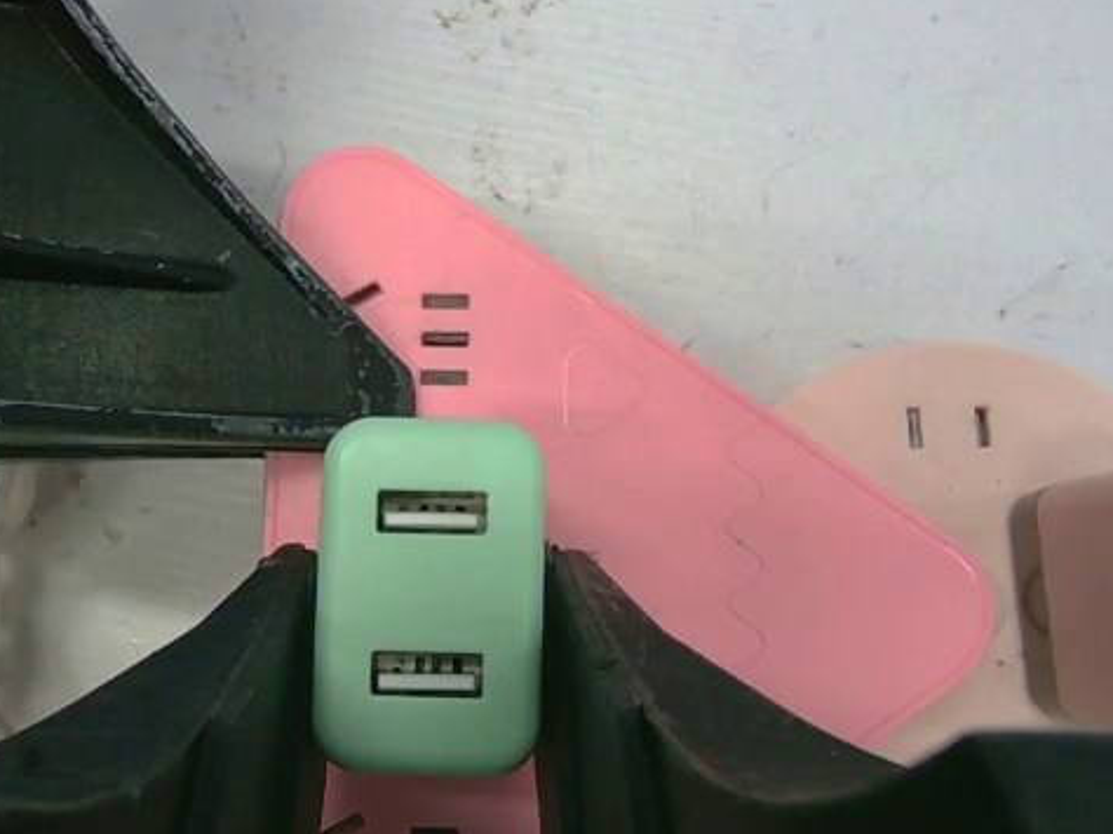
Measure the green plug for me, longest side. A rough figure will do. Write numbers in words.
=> four centimetres
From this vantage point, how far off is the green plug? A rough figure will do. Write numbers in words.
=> eleven centimetres
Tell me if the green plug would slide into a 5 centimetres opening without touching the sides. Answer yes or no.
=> yes
